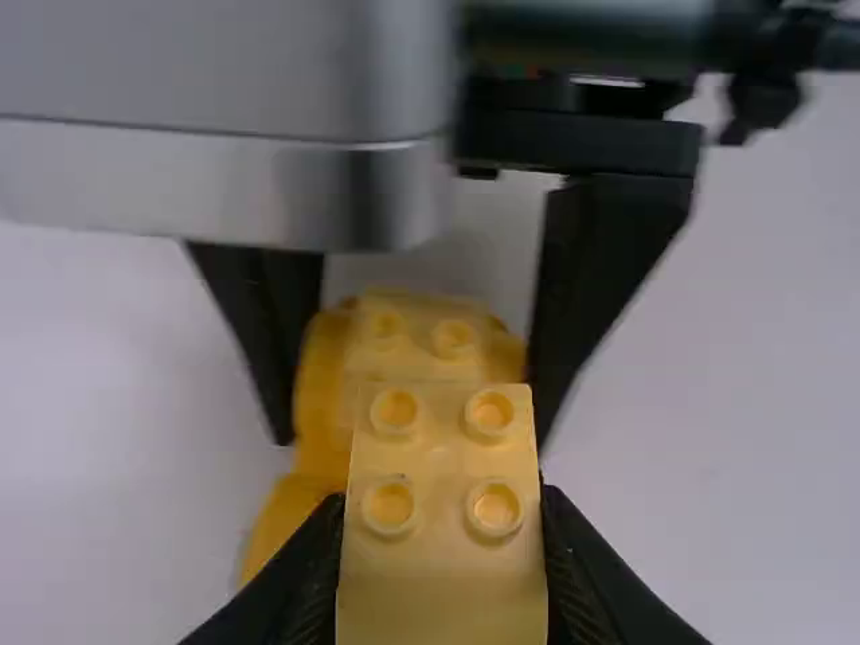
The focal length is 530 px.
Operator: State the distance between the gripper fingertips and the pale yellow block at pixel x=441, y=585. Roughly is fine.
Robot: 16mm
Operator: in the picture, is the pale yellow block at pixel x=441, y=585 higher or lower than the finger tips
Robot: lower
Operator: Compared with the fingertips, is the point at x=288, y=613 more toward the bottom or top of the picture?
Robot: bottom
